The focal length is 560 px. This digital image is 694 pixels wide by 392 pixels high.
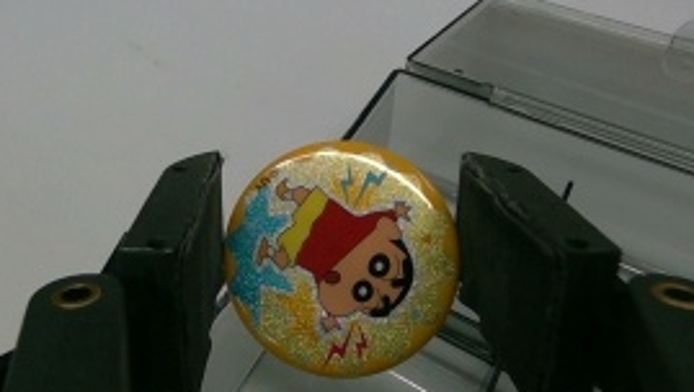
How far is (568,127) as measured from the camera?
170 mm

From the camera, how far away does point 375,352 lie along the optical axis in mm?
83

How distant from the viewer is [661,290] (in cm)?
7.0

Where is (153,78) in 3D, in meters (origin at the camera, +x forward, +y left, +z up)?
(0.242, 0.087, 0.053)

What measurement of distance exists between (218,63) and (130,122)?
5.0 centimetres

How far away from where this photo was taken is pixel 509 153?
18.6 centimetres

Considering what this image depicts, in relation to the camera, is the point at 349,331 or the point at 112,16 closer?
the point at 349,331

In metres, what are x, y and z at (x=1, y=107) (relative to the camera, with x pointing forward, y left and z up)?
(0.229, 0.151, 0.039)

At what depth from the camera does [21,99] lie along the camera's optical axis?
0.761 ft

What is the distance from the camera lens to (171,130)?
22.2 centimetres

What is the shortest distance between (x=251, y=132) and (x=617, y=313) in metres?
0.172

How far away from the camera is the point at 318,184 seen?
0.090 meters

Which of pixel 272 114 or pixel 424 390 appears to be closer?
pixel 424 390

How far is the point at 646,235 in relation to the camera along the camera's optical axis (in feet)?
0.610

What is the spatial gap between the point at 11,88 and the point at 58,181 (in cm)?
6.7

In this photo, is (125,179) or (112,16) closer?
(125,179)

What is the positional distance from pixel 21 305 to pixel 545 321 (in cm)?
16.5

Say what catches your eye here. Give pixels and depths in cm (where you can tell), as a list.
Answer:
- round yellow glitter badge (339, 277): 8.5 cm
- open clear plastic case (635, 186)
